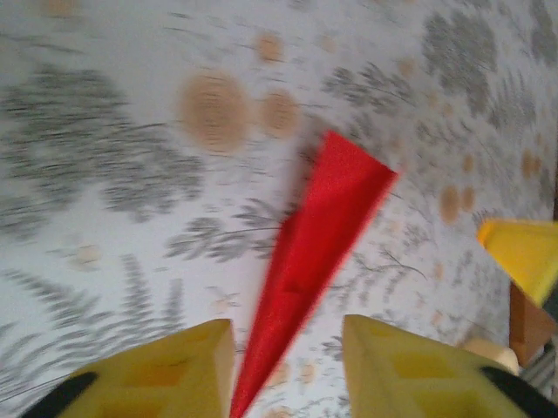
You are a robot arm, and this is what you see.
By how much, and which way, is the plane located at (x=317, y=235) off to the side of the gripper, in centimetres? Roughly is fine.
right 2
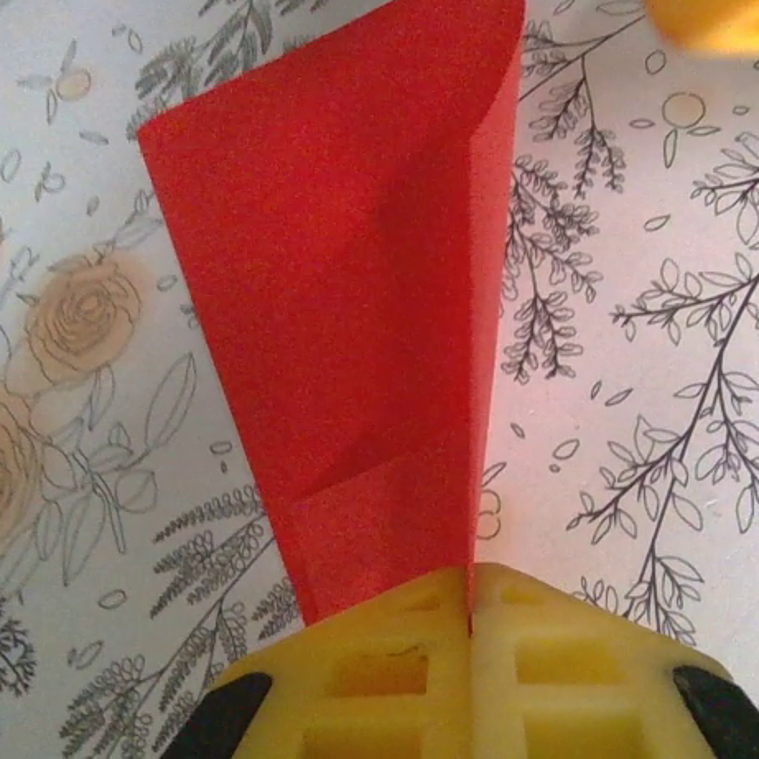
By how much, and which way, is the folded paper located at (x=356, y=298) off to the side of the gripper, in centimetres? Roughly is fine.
left 2
